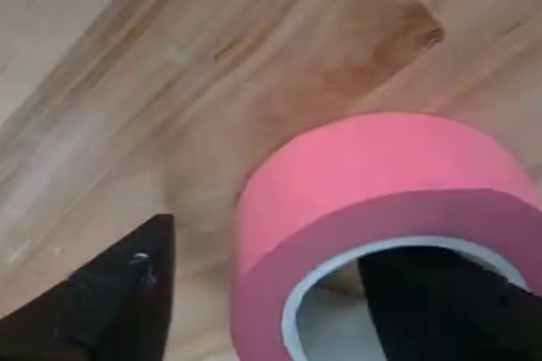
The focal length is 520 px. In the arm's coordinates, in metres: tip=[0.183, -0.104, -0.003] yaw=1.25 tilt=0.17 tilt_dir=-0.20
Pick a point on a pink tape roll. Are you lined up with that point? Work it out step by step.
Pink tape roll: at (378, 168)
Where the gripper would land: (266, 243)
Offset right in the image ≈ 0.014 m
Offset up in the image ≈ 0.030 m
Image right, in the arm's axes = (cos(yaw), sin(yaw)) = (cos(1.25), sin(1.25)) = (0.315, 0.949)
Image up, in the arm's axes = (-sin(yaw), cos(yaw)) = (-0.949, 0.315)
Move = offset right · image right + offset up · image up = 0.014 · (0.315, 0.949) + 0.030 · (-0.949, 0.315) = (-0.024, 0.023) m
Target = tip + move = (0.183, -0.104) + (-0.024, 0.023) = (0.159, -0.081) m
Distance to move = √((-0.024)² + 0.023²) = 0.033 m
Lined up (within 0.02 m)? 0.033 ≥ 0.02, so no
